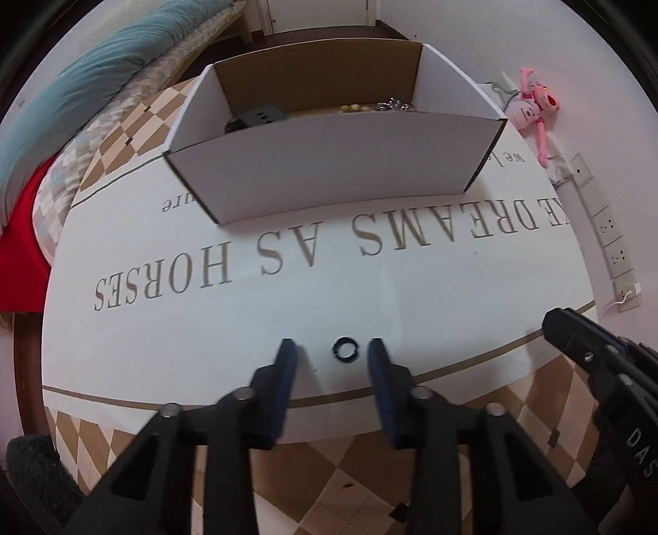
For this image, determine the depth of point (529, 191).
160 mm
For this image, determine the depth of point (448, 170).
133 mm
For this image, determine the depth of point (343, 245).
149 mm
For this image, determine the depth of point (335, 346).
130 mm
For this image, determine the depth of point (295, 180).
129 mm
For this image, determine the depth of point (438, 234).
149 mm
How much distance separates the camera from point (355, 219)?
154 mm
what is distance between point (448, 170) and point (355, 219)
67 mm
